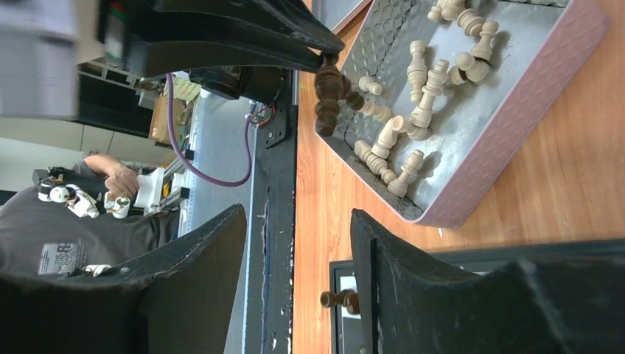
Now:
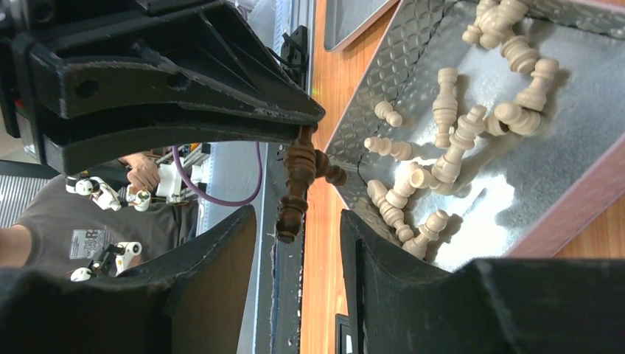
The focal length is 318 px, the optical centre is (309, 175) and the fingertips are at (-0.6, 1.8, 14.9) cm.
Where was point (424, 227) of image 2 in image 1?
[404, 165]
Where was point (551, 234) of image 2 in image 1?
[498, 152]
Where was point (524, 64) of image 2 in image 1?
[474, 27]
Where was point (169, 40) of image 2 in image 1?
out of view
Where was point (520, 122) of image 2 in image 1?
[474, 69]
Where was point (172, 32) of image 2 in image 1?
out of view
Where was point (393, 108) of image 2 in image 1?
[374, 80]
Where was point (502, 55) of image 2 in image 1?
[458, 25]
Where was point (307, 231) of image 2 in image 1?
[298, 205]
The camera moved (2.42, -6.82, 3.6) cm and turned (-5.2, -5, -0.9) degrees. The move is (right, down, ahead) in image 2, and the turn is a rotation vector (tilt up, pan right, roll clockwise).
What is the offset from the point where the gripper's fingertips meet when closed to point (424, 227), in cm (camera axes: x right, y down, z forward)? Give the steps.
In image 1: (404, 165)
Lens distortion: small
With the camera's turn undone = (404, 165) rotated by (5.2, 5, 0.9) degrees = (436, 137)
Disparity in y = 137 - 227 = -90 px
Pixels from centre = 137 - 175 = -38 px
Depth = (focal length * move down - pixels from centre * move ahead) / disparity = (318 * (-6.82) - (-38) * 3.6) / (-90) = (-2168.76 - (-136.8)) / (-90) = -2031.96 / (-90) = 22.6 cm
Right of the camera = (x - centre x) * depth / focal length = (424 - 309) * 22.6 / 318 = 8.2 cm
Down from the camera = (y - centre y) * depth / focal length = (227 - 175) * 22.6 / 318 = 3.7 cm
Offset = (right, down, depth) - fingertips = (8.2, 3.7, 22.6) - (-0.6, 1.8, 14.9) = (8.8, 1.9, 7.7) cm
Between the fingers? no
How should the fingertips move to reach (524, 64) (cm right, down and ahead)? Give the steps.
In image 1: (474, 27)
Lens distortion: small
With the camera's turn undone = (474, 27) rotated by (5.2, 5, 0.9) degrees = (523, -16)
Disparity in y = -16 - 64 = -80 px
Pixels from centre = -16 - 175 = -191 px
Depth = (focal length * move down - pixels from centre * move ahead) / disparity = (318 * (-6.82) - (-191) * 3.6) / (-80) = (-2168.76 - (-687.6)) / (-80) = -1481.16 / (-80) = 18.5 cm
Right of the camera ~ 12.7 cm
Down from the camera ~ -6.5 cm
Offset = (right, down, depth) - fingertips = (12.7, -6.5, 18.5) - (-0.6, 1.8, 14.9) = (13.3, -8.3, 3.6) cm
Between the fingers? no
